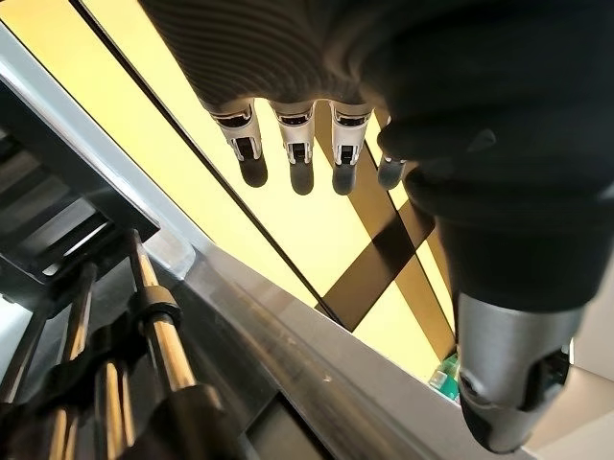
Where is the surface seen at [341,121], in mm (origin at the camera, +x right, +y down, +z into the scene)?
(13, -60, 143)

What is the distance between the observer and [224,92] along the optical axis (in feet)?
0.285

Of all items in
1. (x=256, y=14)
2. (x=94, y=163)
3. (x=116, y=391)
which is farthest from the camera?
(x=94, y=163)

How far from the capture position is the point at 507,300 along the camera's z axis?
0.061 meters

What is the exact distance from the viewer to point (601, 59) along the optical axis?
4.1cm

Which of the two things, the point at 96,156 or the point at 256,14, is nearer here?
the point at 256,14

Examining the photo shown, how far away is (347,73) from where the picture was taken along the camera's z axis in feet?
0.214

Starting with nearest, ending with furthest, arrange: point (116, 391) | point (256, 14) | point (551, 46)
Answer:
point (551, 46)
point (256, 14)
point (116, 391)

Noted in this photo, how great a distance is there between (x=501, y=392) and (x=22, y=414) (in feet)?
0.504

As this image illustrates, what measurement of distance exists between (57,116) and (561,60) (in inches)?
13.23

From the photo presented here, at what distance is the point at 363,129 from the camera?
147 millimetres

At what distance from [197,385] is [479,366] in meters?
0.069

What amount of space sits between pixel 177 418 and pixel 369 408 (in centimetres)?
8.2

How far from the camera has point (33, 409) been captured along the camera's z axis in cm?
10.5

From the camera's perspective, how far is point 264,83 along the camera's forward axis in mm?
81

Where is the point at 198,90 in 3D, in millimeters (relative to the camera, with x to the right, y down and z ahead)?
(-35, -47, 90)

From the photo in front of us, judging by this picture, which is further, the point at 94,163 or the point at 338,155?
the point at 94,163

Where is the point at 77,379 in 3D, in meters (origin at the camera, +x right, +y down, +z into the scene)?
(-0.083, 0.047, 0.105)

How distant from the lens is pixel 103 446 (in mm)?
80

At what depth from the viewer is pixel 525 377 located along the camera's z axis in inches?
2.68

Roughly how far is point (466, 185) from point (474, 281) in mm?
21

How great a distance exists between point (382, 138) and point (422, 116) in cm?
1.2

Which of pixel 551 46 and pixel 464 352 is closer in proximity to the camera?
pixel 551 46
